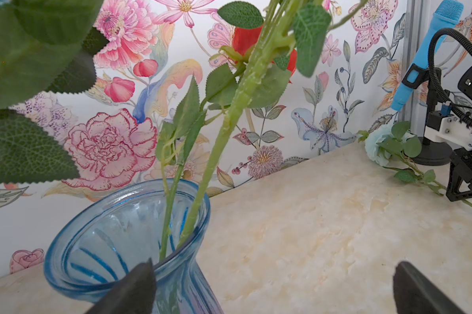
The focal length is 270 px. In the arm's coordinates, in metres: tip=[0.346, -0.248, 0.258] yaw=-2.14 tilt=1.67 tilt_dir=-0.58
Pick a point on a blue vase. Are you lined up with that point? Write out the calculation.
Blue vase: pixel (108, 239)
Spot straight below the gripper: below the image
Offset right in the image ≈ -0.128 m
Offset up in the image ≈ 0.085 m
Image right, in the arm's axes = (cos(yaw), sin(yaw)) = (cos(-2.14), sin(-2.14)) = (-0.539, -0.842)
Image up, in the arm's axes = (-sin(yaw), cos(yaw)) = (0.842, -0.539)
Move = offset right * image right + offset up * image up = -0.128 * (-0.539, -0.842) + 0.085 * (0.842, -0.539) = (0.141, 0.062) m
New position = tip + move = (0.346, -0.248) + (0.141, 0.062) = (0.487, -0.186) m
Distance to move = sqrt(0.141^2 + 0.062^2) = 0.154 m
Lined up (within 0.02 m)? 0.154 >= 0.02, so no
